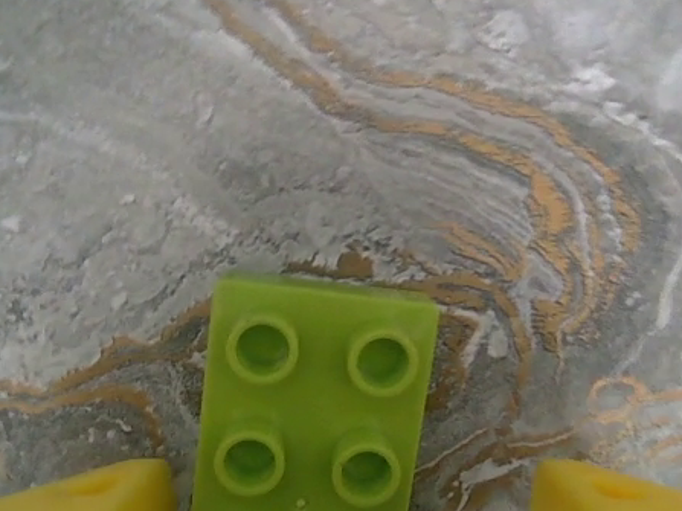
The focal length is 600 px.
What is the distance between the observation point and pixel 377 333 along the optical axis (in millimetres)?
80

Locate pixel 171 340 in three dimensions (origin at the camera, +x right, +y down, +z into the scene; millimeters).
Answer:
(-26, 13, 92)

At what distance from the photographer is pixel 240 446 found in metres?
0.08

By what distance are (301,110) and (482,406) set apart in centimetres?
5.5

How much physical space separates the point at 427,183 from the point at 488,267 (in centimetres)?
1.6

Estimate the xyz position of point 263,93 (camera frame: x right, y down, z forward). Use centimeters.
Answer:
(-1.1, -2.4, 8.8)

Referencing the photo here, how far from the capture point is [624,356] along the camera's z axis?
3.80 inches

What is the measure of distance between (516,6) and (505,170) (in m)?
0.02

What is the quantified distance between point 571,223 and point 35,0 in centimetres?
8.5

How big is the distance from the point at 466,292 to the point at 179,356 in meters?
0.05

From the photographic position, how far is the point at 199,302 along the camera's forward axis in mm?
91

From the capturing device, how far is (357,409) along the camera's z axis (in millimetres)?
84

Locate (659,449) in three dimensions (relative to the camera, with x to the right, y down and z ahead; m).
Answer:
(0.054, 0.033, 0.099)

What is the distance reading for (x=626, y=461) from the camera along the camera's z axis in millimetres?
99

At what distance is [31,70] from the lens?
0.281ft

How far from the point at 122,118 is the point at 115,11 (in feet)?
0.05

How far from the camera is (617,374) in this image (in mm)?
97

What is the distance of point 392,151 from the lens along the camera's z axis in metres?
0.09
